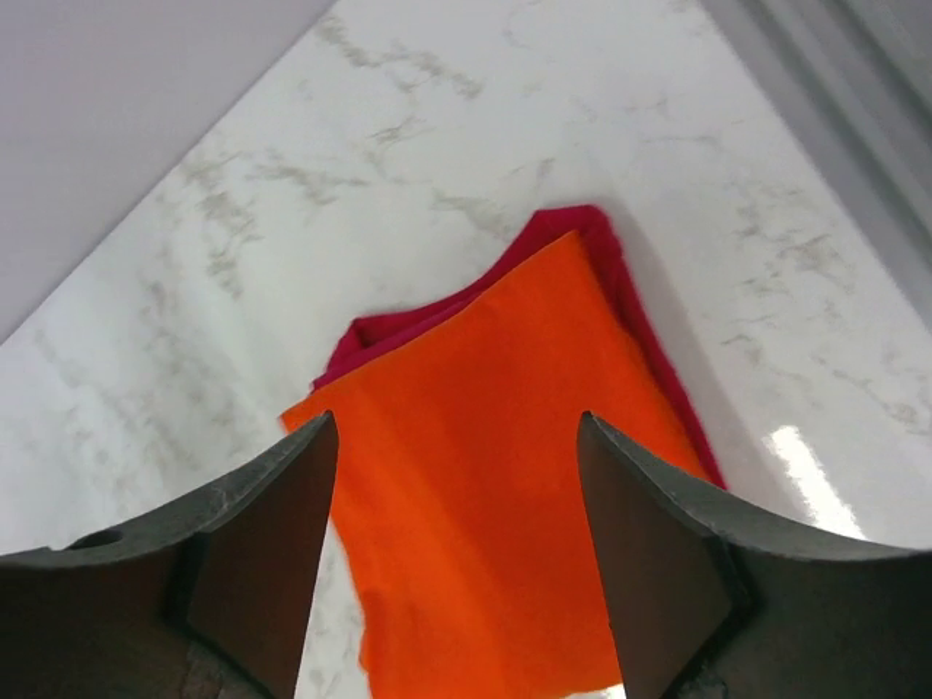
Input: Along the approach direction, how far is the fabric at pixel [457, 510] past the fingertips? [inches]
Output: Approx. 1.9 inches.
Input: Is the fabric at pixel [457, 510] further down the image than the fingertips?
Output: Yes.
